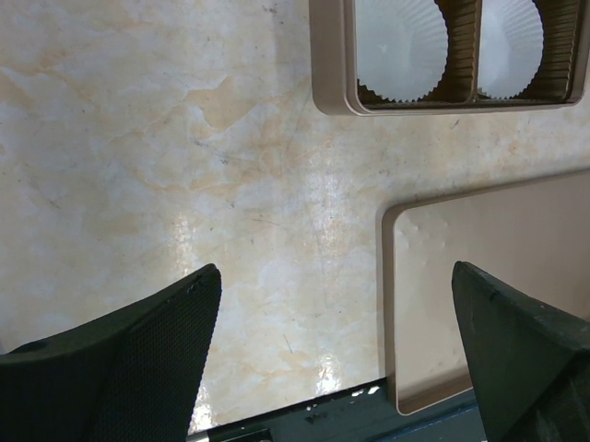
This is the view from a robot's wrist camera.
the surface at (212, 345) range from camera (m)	0.300
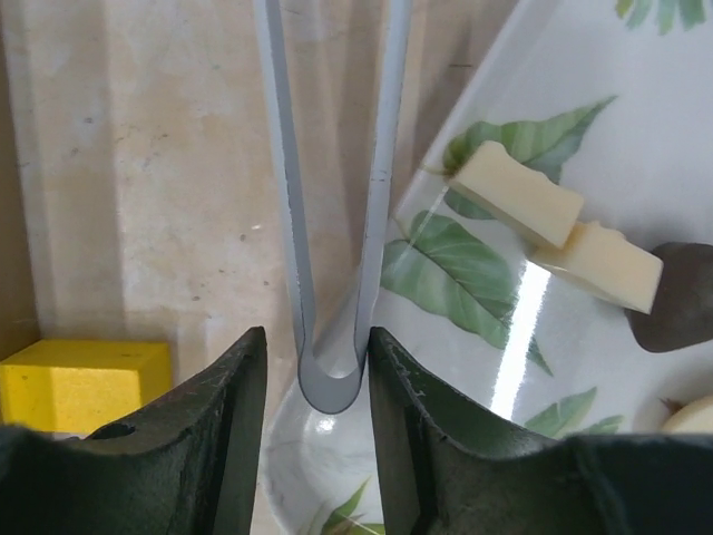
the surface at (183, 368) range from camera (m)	0.178
